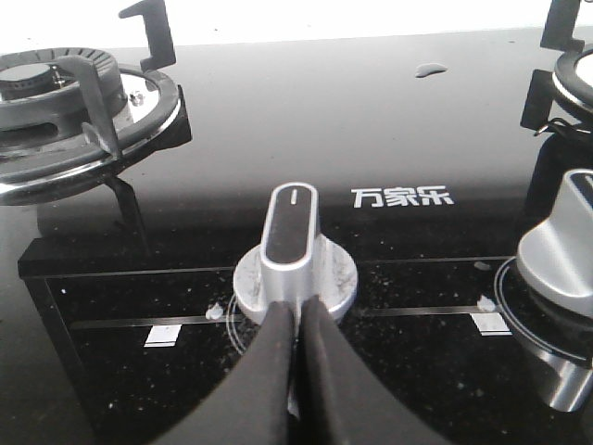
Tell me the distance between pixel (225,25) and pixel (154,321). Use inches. ~17.8 inches
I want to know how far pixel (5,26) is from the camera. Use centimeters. ~53.0 centimeters
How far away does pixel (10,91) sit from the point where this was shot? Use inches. ~11.5 inches
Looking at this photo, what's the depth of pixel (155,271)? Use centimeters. ~19.9 centimeters
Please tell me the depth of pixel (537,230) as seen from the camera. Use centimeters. ~17.2 centimeters
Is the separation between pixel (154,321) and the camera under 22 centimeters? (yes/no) yes
